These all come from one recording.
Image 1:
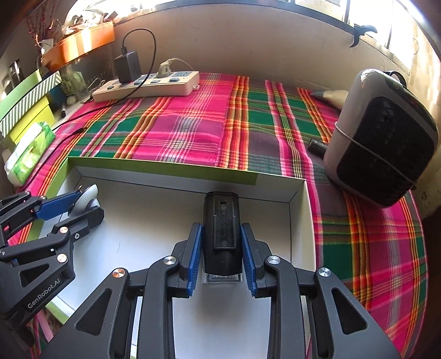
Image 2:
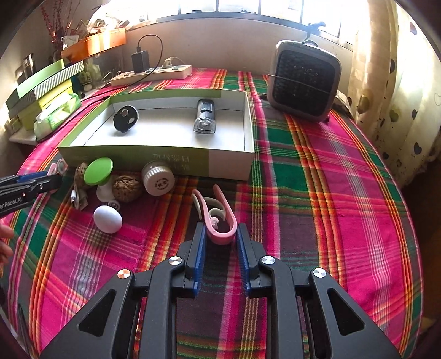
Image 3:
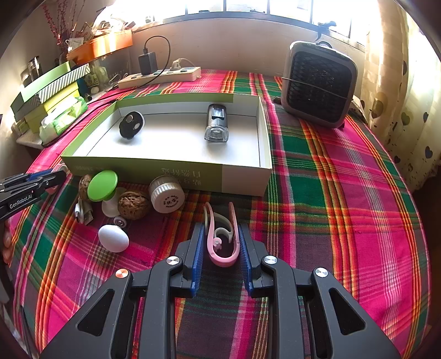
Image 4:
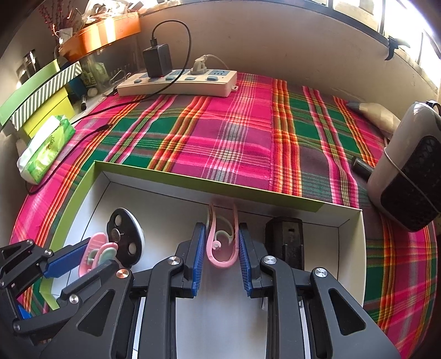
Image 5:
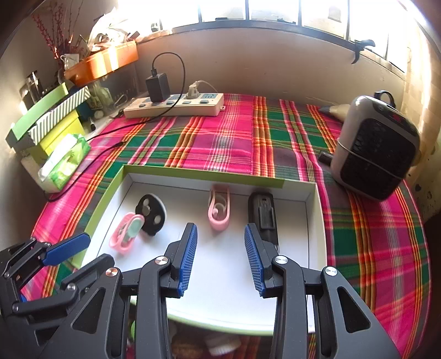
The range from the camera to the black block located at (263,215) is 15.7 cm.
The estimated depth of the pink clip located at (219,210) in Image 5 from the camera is 17.4 cm.
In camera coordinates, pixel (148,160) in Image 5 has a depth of 25.4 cm.
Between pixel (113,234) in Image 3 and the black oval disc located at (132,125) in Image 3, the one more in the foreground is pixel (113,234) in Image 3.
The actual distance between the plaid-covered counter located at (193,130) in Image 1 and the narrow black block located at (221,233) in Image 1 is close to 14.4 cm.
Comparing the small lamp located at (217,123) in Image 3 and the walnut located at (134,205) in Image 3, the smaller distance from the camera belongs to the walnut.
